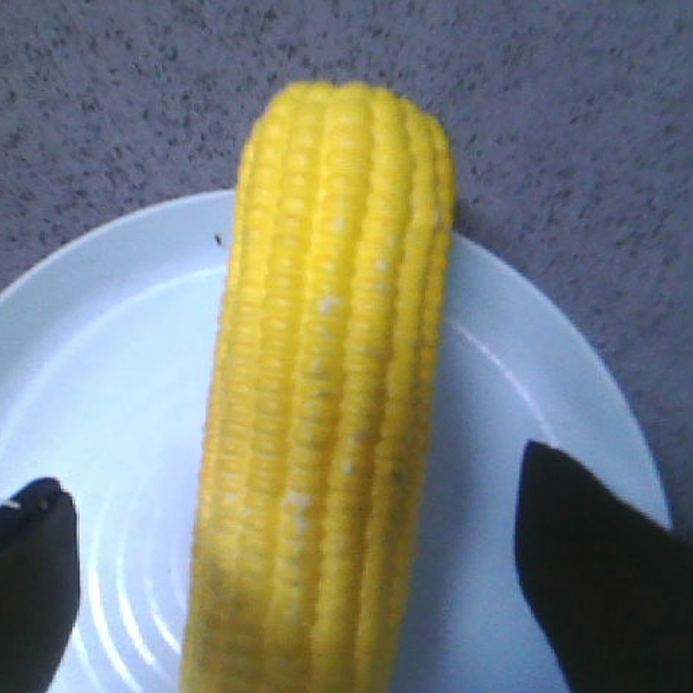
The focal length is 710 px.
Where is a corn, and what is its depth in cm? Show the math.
Position in the image: (329, 334)
Opposite edges: (213, 381), (430, 406)
Size in the image = √((430 − 213)² + (406 − 381)²) = 218 px
Real size ≈ 4.4 cm
Distance from the camera = focal length × real size / size in the image = 710 × 4.4 / 218 = 14.3 cm
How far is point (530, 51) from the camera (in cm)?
22.0
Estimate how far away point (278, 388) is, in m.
0.135
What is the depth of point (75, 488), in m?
0.186
